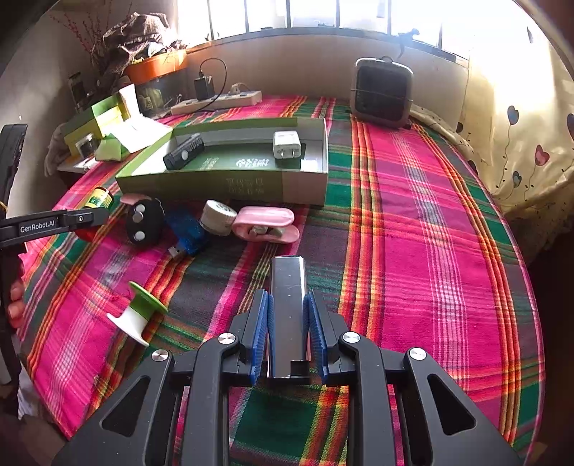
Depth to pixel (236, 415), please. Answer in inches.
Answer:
About 3.5 inches
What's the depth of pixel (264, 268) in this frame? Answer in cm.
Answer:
About 15.6 centimeters
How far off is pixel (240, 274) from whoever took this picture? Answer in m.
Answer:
About 0.153 meters
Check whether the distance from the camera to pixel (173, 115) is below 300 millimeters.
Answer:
No
